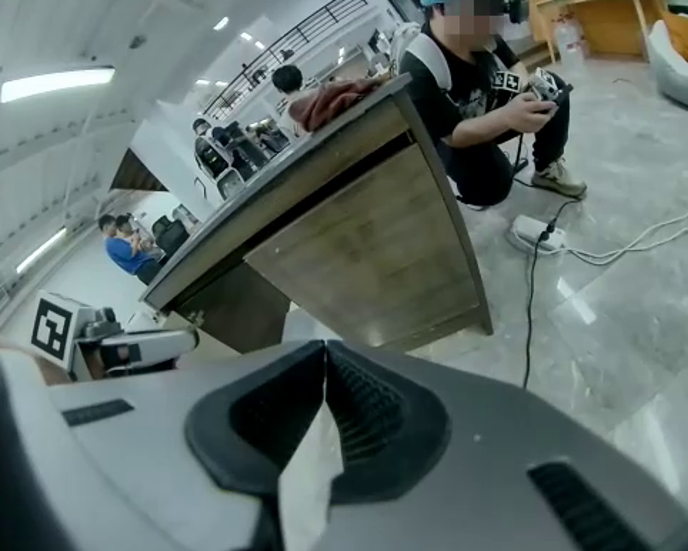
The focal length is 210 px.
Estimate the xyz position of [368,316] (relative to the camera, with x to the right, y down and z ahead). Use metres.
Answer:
(0.060, 0.098, 0.518)

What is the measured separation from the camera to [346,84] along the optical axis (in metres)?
0.237

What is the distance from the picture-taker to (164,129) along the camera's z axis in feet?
6.801

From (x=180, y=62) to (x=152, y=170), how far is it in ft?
6.408

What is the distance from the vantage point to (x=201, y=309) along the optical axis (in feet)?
2.022

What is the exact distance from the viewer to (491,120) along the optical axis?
0.440 metres

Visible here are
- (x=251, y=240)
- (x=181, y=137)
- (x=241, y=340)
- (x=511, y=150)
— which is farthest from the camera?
(x=181, y=137)

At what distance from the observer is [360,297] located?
0.468 meters

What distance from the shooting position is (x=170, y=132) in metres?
2.123

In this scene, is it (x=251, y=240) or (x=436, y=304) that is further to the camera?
(x=436, y=304)

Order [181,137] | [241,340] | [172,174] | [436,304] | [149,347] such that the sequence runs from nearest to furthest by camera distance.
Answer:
[149,347] < [436,304] < [241,340] < [181,137] < [172,174]

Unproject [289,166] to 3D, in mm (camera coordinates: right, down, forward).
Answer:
(-77, -151, 267)

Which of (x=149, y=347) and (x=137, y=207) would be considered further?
(x=137, y=207)

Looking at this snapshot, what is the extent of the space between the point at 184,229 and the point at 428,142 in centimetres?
316.7

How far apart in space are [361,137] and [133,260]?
283.0 centimetres

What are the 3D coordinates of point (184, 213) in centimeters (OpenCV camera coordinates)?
(-345.7, -122.5, 379.7)

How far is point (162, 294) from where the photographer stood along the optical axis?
45.0 cm

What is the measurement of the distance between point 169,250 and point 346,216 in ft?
9.385

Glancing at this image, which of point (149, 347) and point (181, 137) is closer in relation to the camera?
point (149, 347)

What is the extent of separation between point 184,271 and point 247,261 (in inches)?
6.23

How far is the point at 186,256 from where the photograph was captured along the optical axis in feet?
1.213

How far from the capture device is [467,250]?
1.280 feet

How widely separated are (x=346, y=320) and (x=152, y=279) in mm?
2671
